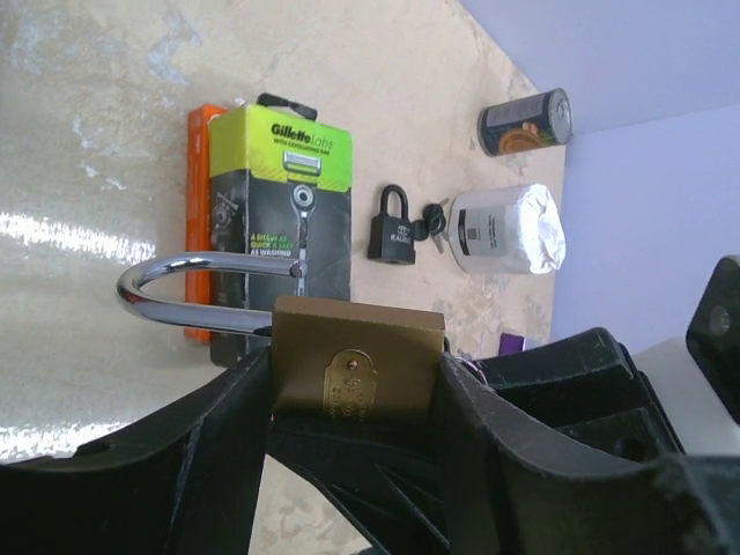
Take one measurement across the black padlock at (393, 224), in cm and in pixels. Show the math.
Real size ≈ 4.6 cm
Endpoints: (371, 224), (411, 224)
Size in pixels = 411 - 371 = 40 px
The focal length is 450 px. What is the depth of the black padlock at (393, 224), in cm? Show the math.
Depth = focal length × real size / size in pixels = 450 × 4.6 / 40 = 51.8 cm
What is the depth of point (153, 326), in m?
0.330
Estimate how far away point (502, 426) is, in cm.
8.3
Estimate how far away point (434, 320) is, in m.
0.133
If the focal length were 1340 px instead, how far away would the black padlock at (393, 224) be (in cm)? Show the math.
Depth = focal length × real size / size in pixels = 1340 × 4.6 / 40 = 154.1 cm
